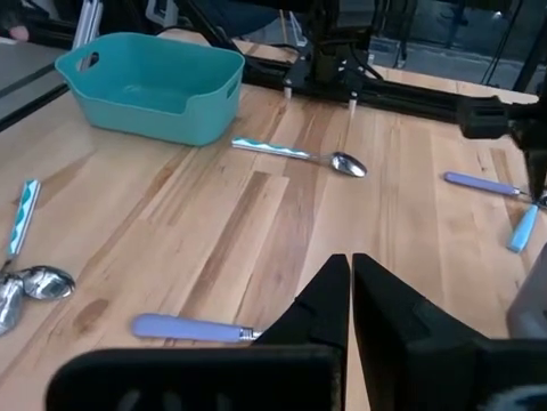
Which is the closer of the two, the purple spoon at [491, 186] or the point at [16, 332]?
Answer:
point at [16, 332]
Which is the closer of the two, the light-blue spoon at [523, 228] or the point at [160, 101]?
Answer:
light-blue spoon at [523, 228]
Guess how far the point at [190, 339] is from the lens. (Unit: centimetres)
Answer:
29.6
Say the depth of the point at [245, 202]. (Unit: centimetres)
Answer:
41.8
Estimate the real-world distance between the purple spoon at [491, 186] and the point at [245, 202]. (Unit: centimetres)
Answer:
31.2
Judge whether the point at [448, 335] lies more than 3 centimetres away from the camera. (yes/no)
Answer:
yes
